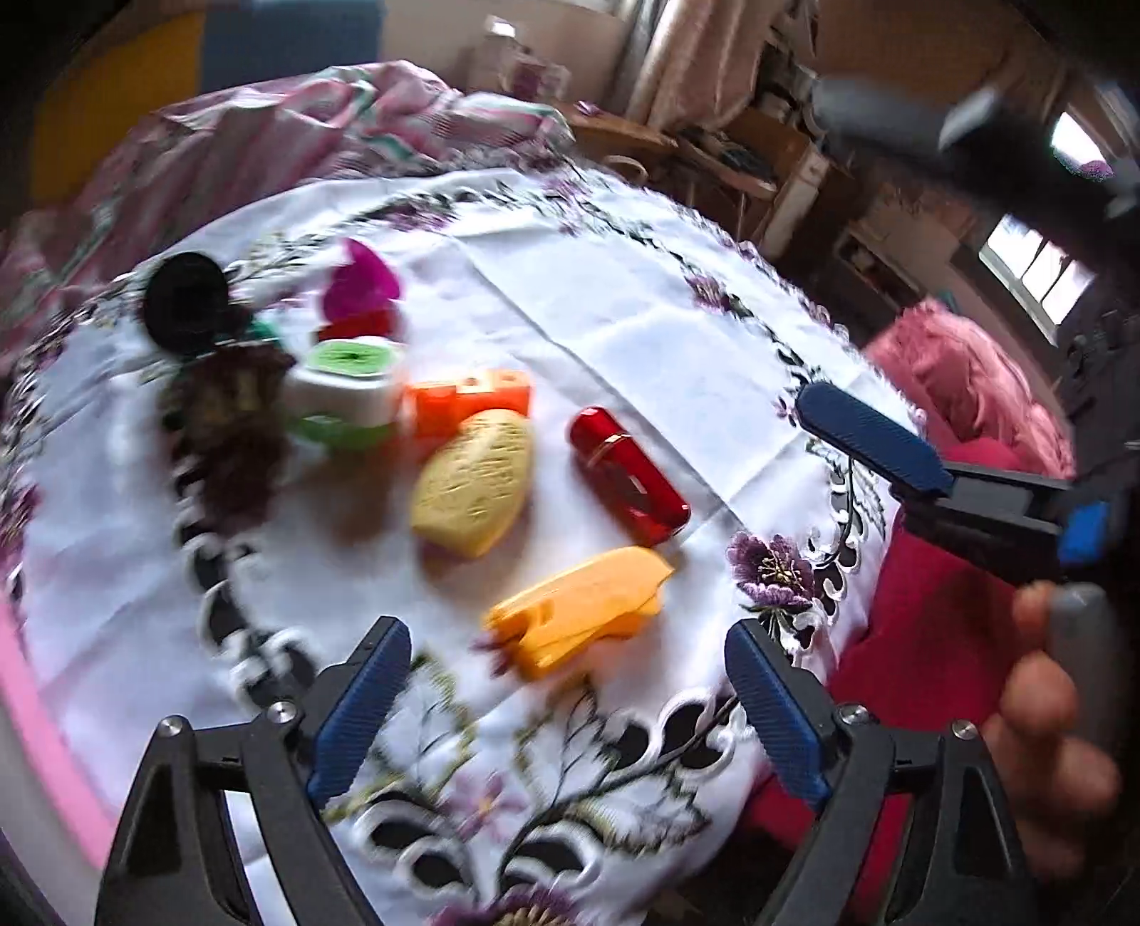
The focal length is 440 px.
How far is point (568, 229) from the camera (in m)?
0.37
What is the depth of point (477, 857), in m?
0.11
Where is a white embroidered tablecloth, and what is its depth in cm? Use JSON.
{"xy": [640, 321], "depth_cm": 30.7}
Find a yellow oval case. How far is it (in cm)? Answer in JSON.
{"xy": [474, 481], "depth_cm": 16.8}
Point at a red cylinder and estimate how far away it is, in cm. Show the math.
Position in the image: (626, 474)
Endpoints: (574, 418), (672, 535)
Span in pixels = √((672 − 574)² + (535 − 418)²) = 153 px
Actual span ≈ 7.3 cm
Distance from the camera = focal length × actual span ÷ span in pixels = 440 × 7.3 ÷ 153 = 21.0 cm
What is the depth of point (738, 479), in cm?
24.1
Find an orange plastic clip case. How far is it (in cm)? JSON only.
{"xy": [580, 610], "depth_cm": 15.0}
